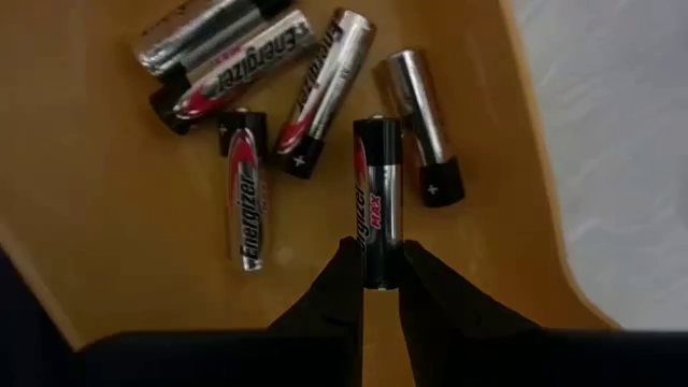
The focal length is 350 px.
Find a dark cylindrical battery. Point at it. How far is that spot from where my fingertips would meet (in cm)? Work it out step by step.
Where the fingertips would meet: pixel (378, 257), depth ≈ 11.0 cm
Dark cylindrical battery: pixel (242, 123), depth ≈ 10.6 cm
Forward = object depth - fingertip depth = 10.6 - 11.0 = -0.4 cm
Right of the fingertips ≈ -4.2 cm
Down from the fingertips ≈ -4.2 cm
Distance = √(forward² + right² + down²) = √((-0.4)² + (-4.2)² + (-4.2)²) = 6.0 cm
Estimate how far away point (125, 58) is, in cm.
10.9
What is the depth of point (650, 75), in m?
0.120
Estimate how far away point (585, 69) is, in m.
0.117
